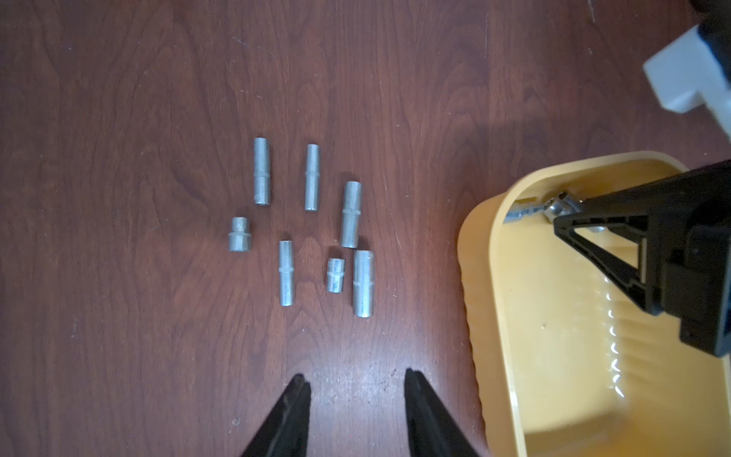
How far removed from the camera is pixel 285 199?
20.5 cm

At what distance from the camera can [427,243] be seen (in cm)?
22.0

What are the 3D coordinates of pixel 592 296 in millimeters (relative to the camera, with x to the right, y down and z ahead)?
(214, 57, 236)

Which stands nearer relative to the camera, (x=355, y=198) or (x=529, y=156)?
(x=355, y=198)

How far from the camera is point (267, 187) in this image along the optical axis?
19.5 cm

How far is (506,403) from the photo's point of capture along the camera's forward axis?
163mm

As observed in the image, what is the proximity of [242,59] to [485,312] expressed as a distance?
25.4 cm

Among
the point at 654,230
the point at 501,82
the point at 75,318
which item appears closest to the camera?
the point at 654,230

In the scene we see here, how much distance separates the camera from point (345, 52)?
8.32 inches

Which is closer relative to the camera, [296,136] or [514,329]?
[296,136]

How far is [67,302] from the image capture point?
0.605 feet

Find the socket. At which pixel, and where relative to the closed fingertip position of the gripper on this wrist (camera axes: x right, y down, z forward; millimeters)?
(553, 207), offset (161, -69, 118)

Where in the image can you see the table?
(118, 197)

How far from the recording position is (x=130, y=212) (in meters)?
0.19

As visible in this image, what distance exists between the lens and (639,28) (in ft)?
0.81

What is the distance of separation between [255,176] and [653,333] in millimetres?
350

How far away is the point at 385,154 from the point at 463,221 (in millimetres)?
87

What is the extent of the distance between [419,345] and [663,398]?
207 millimetres

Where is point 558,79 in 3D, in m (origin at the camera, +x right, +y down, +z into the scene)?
(0.183, -0.132, 0.238)
